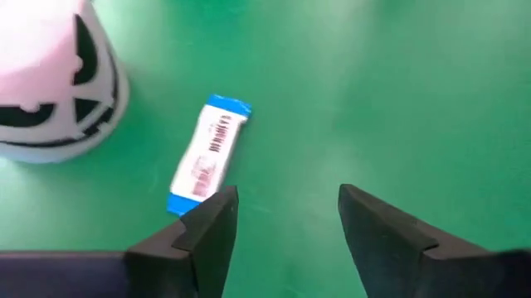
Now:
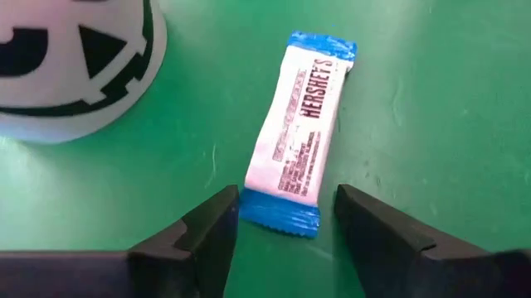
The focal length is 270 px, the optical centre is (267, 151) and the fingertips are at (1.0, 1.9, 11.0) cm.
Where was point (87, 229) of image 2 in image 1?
[61, 229]
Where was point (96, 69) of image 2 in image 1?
[80, 120]
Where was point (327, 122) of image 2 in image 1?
[225, 154]
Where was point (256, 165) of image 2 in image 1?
[179, 180]
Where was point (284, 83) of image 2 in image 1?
[200, 129]
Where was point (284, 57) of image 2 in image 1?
[201, 111]
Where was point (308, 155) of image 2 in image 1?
[211, 174]
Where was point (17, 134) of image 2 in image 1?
[15, 157]
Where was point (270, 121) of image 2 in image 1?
[189, 153]
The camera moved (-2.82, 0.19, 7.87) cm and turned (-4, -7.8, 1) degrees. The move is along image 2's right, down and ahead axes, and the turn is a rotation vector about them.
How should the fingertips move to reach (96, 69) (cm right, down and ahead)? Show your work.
Same point in image 1: (80, 120)
Lens distortion: small
With the camera's turn undone = (80, 120) rotated by (4, 7.8, -1) degrees = (128, 107)
Disparity in y = 107 − 69 = 38 px
Pixels from centre = 107 − 151 = -44 px
Depth = (focal length × move down − pixels from centre × move ahead) ÷ disparity = (270 × 0.19 − (-44) × 7.87) ÷ 38 = (51.3 − (-346.28)) ÷ 38 = 397.58 ÷ 38 = 10.5 cm
Right of the camera = (x − centre x) × depth ÷ focal length = (96 − 267) × 10.5 ÷ 270 = -6.7 cm
Down from the camera = (y − centre y) × depth ÷ focal length = (69 − 151) × 10.5 ÷ 270 = -3.2 cm
Offset = (right, down, depth) − fingertips = (-6.7, -3.2, 10.5) − (1.0, 1.9, 11.0) = (-7.7, -5.1, -0.5) cm
Is that point where the fingertips would close? no
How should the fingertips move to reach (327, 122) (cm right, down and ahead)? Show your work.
Same point in image 1: (225, 154)
Lens distortion: small
With the camera's turn undone = (225, 154) rotated by (4, 7.8, -1) degrees = (262, 136)
Disparity in x = 262 − 327 = -65 px
Pixels from centre = 262 − 267 = -5 px
Depth = (focal length × move right − pixels from centre × move ahead) ÷ disparity = (270 × (-2.82) − (-5) × 7.87) ÷ (-65) = (-761.4 − (-39.35)) ÷ (-65) = -722.05 ÷ (-65) = 11.1 cm
Right of the camera = (x − centre x) × depth ÷ focal length = (327 − 267) × 11.1 ÷ 270 = 2.5 cm
Down from the camera = (y − centre y) × depth ÷ focal length = (122 − 151) × 11.1 ÷ 270 = -1.2 cm
Offset = (right, down, depth) − fingertips = (2.5, -1.2, 11.1) − (1.0, 1.9, 11.0) = (1.5, -3.1, 0.1) cm
Is that point where the fingertips would close? no
